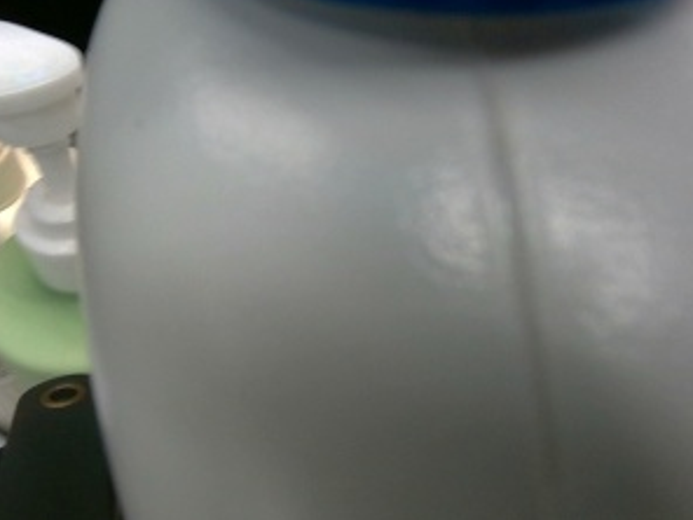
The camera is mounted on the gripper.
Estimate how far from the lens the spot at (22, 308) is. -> ~14.9 cm.
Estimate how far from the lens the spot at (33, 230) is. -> ~13.9 cm.
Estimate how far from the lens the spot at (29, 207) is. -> ~13.9 cm.
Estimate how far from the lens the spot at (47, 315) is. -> ~14.8 cm.
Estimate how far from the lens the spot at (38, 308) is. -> ~14.9 cm.
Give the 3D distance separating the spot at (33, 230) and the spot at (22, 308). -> ~2.8 cm.
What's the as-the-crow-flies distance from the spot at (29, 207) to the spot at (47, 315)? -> ~3.4 cm.
